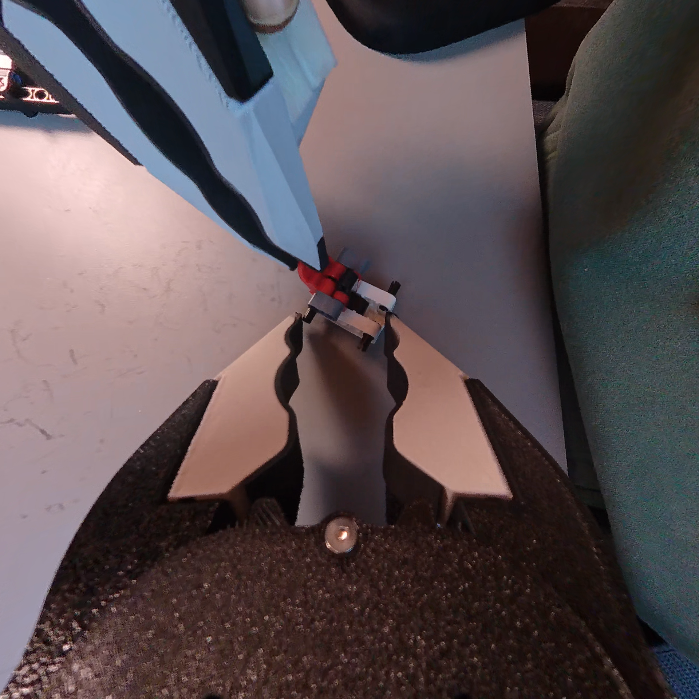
Does pixel (629,184) sit beyond the 250 mm mark from the camera? Answer: no
In the actual world, pixel (516,258) is how far from pixel (39,438), in mm? Just the number. Answer: 269
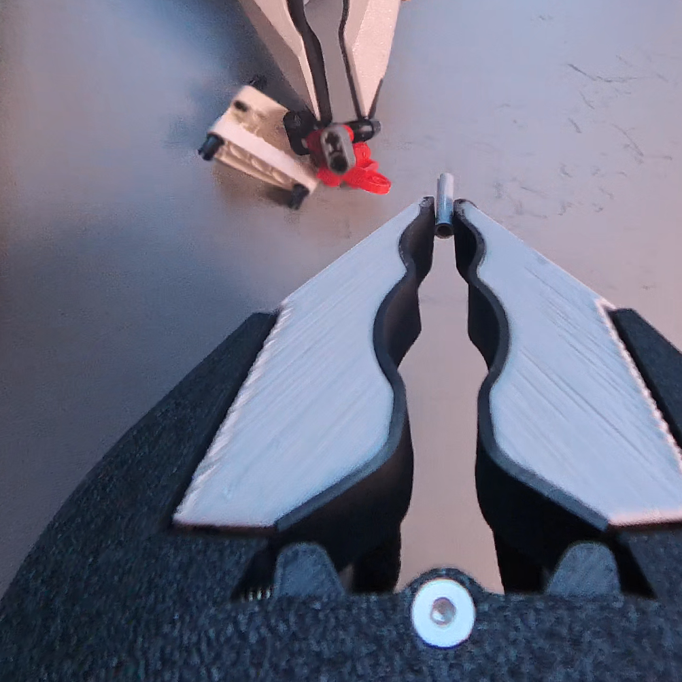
Does pixel (125,302) sit beyond the 300 mm mark from the camera? Answer: no
In the actual world, pixel (423,384) is how far from pixel (232,160), in mm? Just the number. Answer: 103
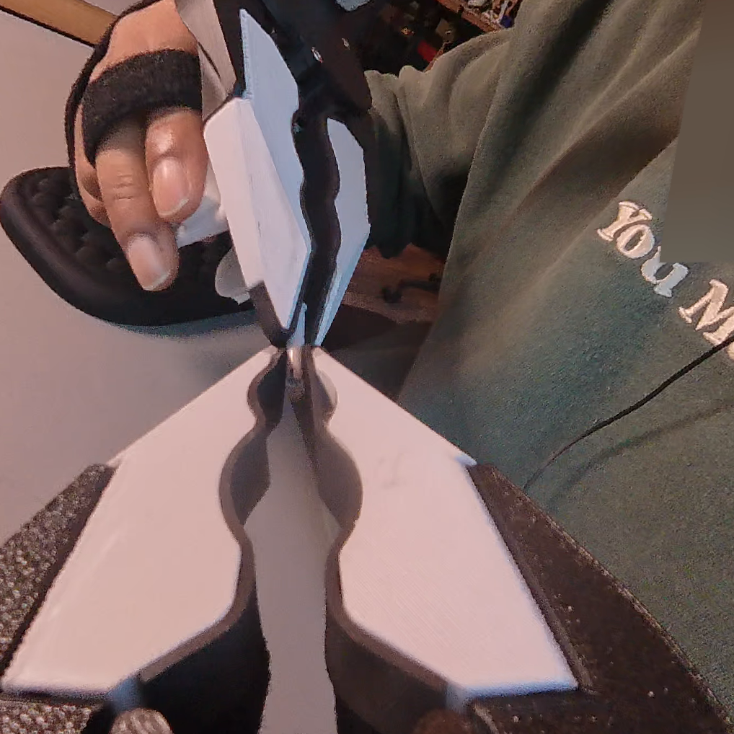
Does pixel (680,314) sit beyond the 110 mm mark from the camera? Answer: yes
In the actual world, pixel (642,406) is how far from pixel (388,272), in mm? Just the number. Answer: 1754
